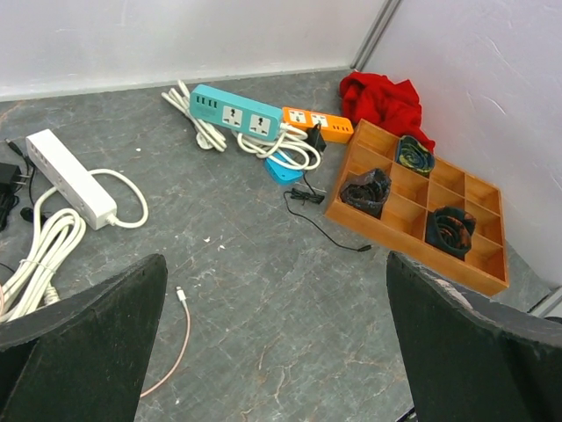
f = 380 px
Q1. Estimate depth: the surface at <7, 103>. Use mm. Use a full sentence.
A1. The surface at <7, 103> is at a depth of 606 mm.

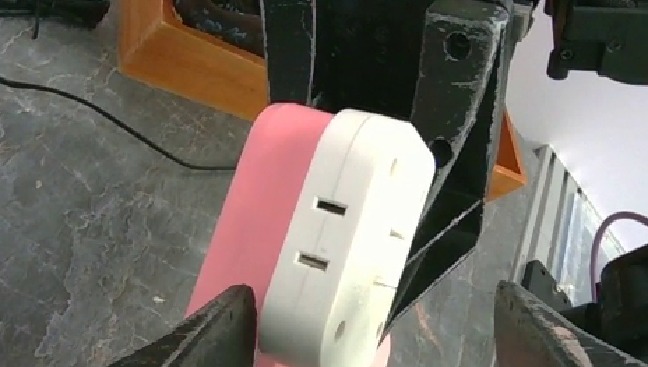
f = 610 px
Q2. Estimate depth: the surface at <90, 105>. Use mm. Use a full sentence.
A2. The surface at <90, 105> is at a depth of 298 mm.

